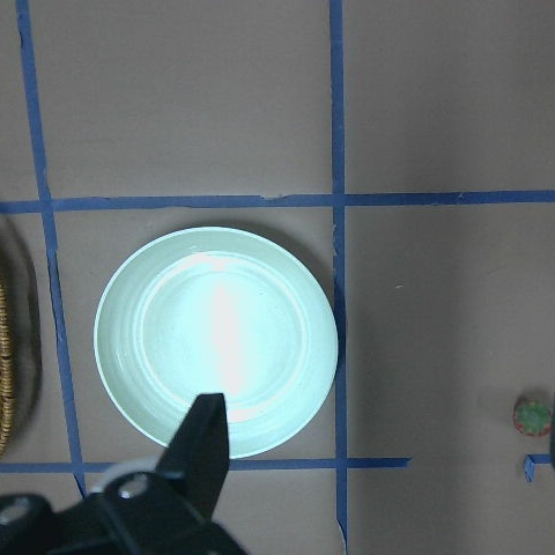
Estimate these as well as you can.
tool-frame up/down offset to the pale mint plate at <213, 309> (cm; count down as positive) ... 5
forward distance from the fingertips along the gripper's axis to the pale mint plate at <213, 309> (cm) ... 29
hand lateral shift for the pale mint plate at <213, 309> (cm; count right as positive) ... -13
